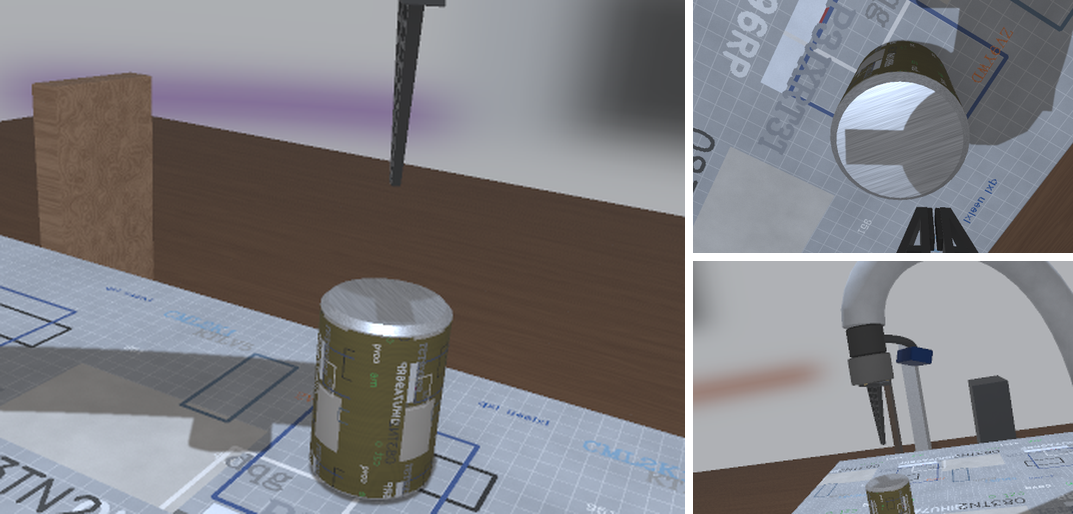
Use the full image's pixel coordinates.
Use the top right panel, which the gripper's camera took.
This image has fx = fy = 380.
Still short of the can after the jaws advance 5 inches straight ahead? No.
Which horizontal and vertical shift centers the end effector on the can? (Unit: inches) 0.5 inches left; 0.4 inches up.
